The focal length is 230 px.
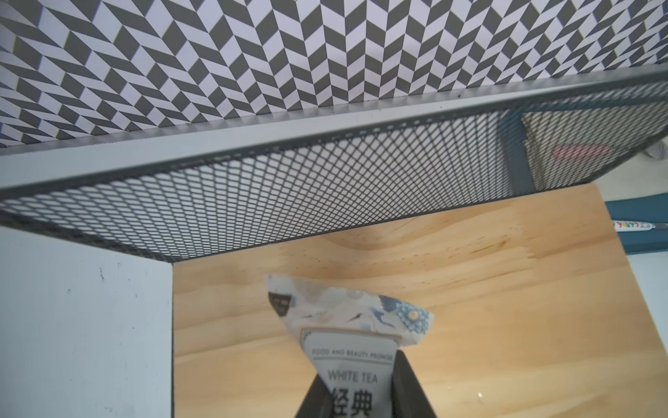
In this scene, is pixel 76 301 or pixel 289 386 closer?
pixel 289 386

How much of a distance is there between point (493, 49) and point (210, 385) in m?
0.473

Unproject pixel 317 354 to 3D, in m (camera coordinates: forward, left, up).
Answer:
(0.064, 0.008, -0.034)

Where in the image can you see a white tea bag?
[347, 318]

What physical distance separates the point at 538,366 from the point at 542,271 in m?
0.054

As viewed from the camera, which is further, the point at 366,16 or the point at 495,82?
the point at 495,82

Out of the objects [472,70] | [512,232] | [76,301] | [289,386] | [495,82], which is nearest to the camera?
[289,386]

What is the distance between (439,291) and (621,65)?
553mm

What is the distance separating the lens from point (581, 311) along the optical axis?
14.7cm

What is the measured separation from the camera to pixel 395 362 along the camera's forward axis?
0.263ft

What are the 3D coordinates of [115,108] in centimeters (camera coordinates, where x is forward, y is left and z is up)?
(32.1, 32.1, 14.3)

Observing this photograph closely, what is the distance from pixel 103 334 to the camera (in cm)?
28.5

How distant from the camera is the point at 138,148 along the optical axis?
33.7 centimetres

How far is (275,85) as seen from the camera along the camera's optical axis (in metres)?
0.324

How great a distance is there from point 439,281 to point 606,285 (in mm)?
108

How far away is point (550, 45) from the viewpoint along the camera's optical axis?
0.340 metres

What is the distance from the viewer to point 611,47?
357 millimetres

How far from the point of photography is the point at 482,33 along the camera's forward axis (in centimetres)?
30.9
